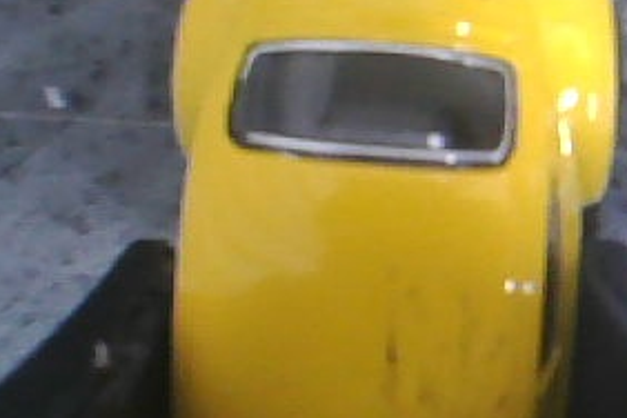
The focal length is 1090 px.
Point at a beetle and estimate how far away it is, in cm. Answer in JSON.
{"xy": [374, 3], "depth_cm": 10.1}
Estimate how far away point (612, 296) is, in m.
0.10
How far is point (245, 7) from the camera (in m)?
0.10
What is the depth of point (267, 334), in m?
0.10
